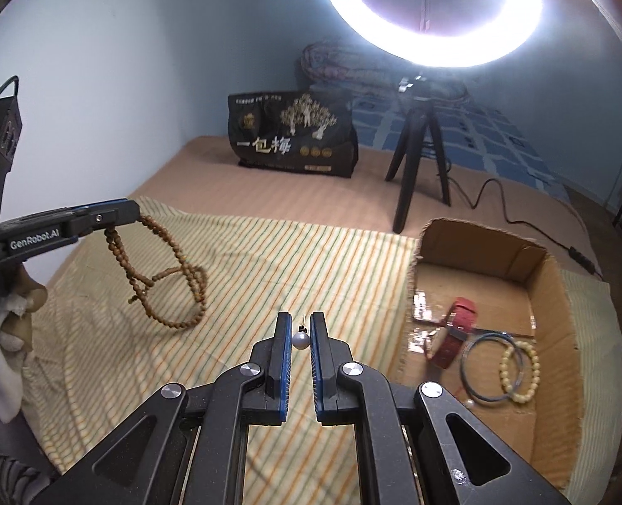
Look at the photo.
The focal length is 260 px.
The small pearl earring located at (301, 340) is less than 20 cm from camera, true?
yes
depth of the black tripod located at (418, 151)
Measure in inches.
11.2 in
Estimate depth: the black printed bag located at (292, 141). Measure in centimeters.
40.9 cm
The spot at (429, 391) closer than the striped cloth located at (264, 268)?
yes
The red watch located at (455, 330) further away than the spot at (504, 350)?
no
